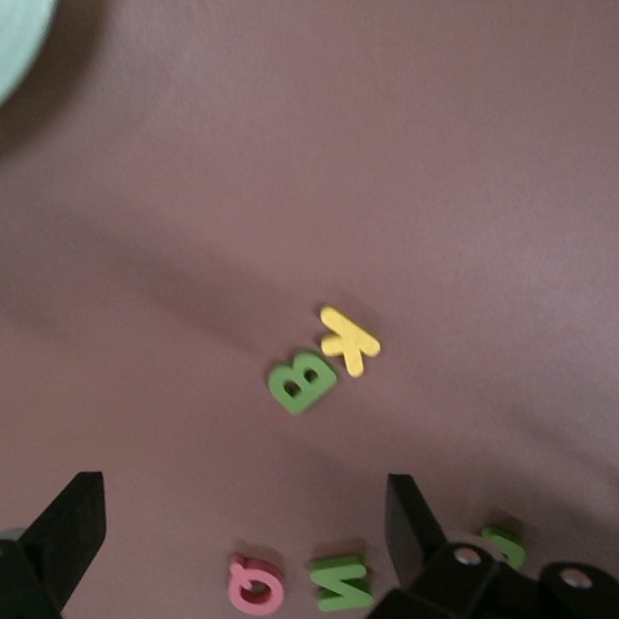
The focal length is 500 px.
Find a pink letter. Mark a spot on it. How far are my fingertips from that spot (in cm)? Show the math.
Where the fingertips would meet: pixel (244, 504), depth ~ 16.4 cm
Pink letter: pixel (250, 573), depth ~ 28.3 cm
Forward = object depth - fingertip depth = 28.3 - 16.4 = 11.9 cm
Right of the fingertips ~ -0.4 cm
Down from the fingertips ~ 8.5 cm
Distance = sqrt(forward**2 + right**2 + down**2) = sqrt(11.9**2 + (-0.4)**2 + 8.5**2) = 14.6 cm
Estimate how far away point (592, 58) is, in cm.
21.3
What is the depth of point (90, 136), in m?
0.236
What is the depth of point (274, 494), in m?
0.279
